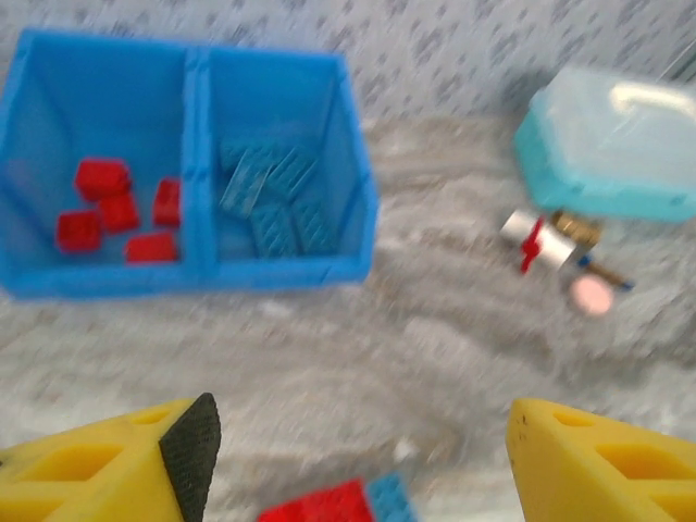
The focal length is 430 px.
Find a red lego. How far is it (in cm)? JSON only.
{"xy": [165, 209], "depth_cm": 42.8}
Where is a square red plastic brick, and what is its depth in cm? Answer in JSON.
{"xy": [102, 178], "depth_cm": 41.5}
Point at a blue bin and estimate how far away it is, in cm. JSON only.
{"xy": [150, 103], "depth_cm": 46.2}
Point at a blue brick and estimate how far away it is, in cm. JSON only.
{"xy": [387, 495], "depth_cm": 34.5}
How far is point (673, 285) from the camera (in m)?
0.56
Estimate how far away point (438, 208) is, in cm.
53.6
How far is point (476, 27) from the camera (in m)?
0.53
